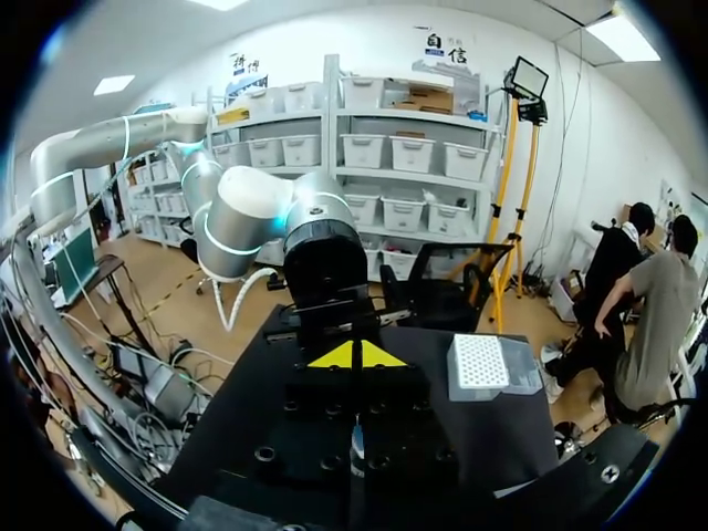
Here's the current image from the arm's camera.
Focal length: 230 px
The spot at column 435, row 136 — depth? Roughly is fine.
5 feet.
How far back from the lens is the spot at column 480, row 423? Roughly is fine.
1 foot.
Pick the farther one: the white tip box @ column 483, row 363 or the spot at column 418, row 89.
The spot at column 418, row 89.
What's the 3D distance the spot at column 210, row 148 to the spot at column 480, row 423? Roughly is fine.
8 feet.
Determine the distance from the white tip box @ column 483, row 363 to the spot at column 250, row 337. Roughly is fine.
5 feet.
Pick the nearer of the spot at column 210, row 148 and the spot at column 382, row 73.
The spot at column 382, row 73.
